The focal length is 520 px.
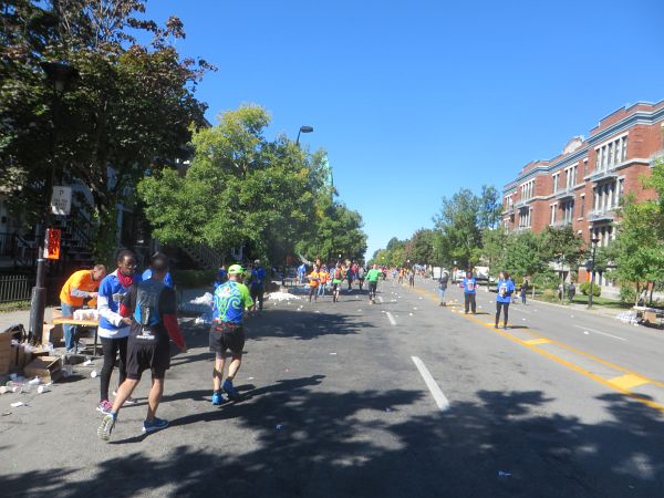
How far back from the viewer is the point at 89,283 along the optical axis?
9102 mm

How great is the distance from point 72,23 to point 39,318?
7.66m

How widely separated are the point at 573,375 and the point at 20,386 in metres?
8.57

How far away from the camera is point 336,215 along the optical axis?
5919cm

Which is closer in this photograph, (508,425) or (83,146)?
(508,425)

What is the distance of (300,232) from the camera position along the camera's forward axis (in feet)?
89.3

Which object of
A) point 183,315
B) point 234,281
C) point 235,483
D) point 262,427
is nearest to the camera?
point 235,483

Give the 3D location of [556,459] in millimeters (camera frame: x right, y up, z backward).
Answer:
(2115, -1989, -4914)

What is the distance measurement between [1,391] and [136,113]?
7229 millimetres

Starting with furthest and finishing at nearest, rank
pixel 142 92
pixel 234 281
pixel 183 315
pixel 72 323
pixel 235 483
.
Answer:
pixel 183 315, pixel 142 92, pixel 72 323, pixel 234 281, pixel 235 483

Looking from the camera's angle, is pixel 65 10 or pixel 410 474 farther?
pixel 65 10

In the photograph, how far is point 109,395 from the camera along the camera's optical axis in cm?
675

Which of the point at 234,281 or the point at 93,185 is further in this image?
the point at 93,185

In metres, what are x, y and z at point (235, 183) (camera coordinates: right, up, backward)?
(-3.55, 2.41, -19.09)

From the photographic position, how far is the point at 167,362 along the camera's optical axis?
5.46 m

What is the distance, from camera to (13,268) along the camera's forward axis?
17.3 m

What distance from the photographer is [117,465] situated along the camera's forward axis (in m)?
4.56

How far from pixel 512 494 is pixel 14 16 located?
1514 cm

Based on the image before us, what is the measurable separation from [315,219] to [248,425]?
26.0 metres

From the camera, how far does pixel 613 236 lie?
4469cm

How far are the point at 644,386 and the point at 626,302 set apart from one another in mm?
33651

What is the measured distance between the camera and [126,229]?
3200 centimetres

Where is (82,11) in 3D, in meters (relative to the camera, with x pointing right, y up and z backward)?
(-6.04, 5.74, -12.60)
